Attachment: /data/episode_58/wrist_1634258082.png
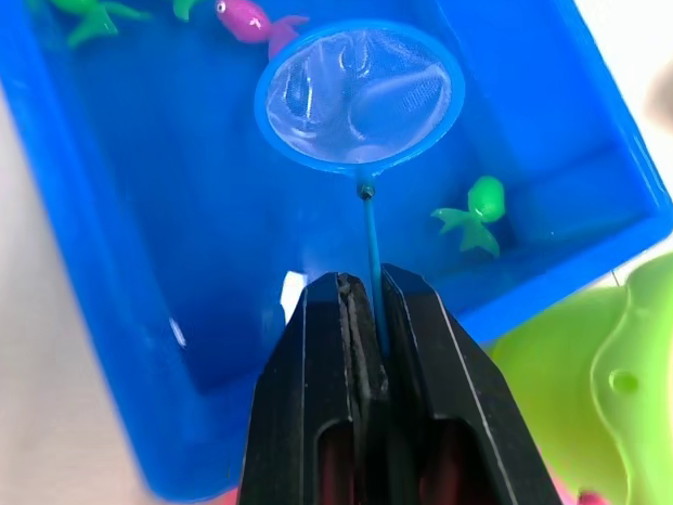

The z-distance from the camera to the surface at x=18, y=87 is 106 millimetres.
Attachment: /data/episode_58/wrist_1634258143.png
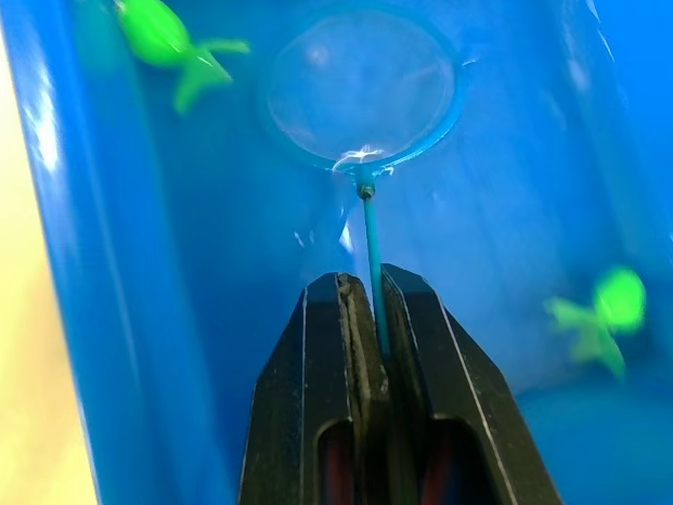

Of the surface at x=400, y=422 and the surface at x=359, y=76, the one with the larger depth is the surface at x=359, y=76.
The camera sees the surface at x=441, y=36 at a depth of 151 millimetres.
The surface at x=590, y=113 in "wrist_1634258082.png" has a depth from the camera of 166 millimetres.
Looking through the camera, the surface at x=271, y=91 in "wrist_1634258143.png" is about 145 millimetres away.
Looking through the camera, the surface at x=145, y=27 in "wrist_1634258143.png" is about 127 millimetres away.
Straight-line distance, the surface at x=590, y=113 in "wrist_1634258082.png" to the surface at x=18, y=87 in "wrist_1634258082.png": 191 millimetres.
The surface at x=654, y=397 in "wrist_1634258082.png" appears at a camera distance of 129 millimetres.
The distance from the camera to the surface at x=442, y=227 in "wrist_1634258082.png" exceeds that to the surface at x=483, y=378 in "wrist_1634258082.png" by 136 millimetres.
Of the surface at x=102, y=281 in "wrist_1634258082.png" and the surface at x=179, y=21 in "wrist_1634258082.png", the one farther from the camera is the surface at x=179, y=21 in "wrist_1634258082.png".
